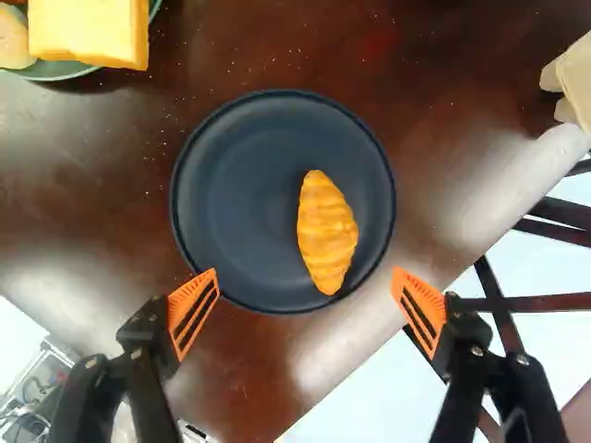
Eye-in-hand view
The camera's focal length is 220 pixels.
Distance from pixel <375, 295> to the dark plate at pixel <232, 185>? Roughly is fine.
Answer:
The distance is about 234 millimeters.
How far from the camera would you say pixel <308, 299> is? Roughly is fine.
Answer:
Approximately 282 millimeters.
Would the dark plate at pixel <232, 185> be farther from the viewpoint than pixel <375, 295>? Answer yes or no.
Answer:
No
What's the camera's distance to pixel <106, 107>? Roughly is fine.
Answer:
The depth is 232 millimeters.
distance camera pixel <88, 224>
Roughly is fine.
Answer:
Maybe 254 millimeters.
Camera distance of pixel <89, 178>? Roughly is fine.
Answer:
Somewhere near 245 millimeters.
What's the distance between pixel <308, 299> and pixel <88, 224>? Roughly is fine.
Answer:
279 millimeters or so.
